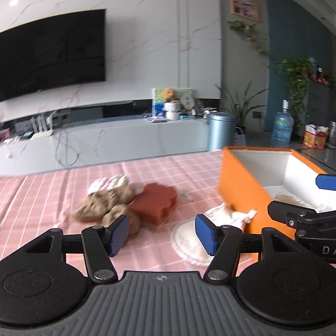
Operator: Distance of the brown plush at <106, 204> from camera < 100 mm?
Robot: no
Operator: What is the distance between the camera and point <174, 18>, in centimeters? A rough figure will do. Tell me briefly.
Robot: In this image, the depth of point <174, 18> is roughly 146 cm.
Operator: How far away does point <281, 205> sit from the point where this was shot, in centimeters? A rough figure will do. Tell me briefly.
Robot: Seen from the camera, point <281, 205> lies at a depth of 15 cm.
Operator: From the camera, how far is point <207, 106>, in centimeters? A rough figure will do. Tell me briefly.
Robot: In this image, the depth of point <207, 106> is roughly 197 cm.
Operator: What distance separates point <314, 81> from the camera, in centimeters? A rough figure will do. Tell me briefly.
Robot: The estimated depth of point <314, 81> from the camera is 193 cm.
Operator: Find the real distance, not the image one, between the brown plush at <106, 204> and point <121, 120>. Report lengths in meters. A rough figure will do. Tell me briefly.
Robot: A straight line from the brown plush at <106, 204> to point <121, 120> would be 1.47 m long.
